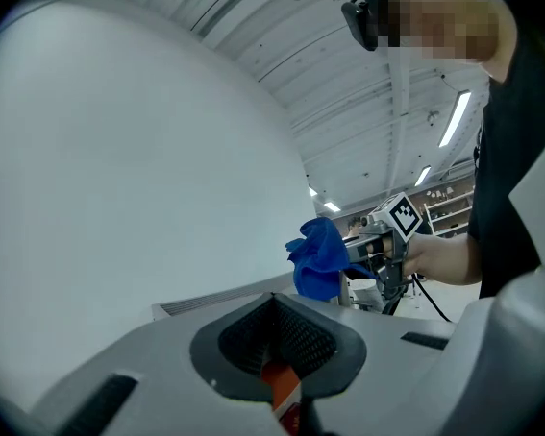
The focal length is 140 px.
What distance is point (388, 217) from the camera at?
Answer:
198 millimetres, roughly.
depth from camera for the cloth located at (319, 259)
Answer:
Roughly 202 millimetres.
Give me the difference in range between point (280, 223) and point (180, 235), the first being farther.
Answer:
Roughly 336 millimetres.
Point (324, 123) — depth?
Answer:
It's about 1633 millimetres away.
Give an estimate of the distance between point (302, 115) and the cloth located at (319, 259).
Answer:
It comes to 1853 millimetres.
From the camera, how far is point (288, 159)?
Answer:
Somewhere near 949 millimetres.
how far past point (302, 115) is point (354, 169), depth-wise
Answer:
1231 millimetres.
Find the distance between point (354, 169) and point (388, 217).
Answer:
Best guess: 3135 millimetres.
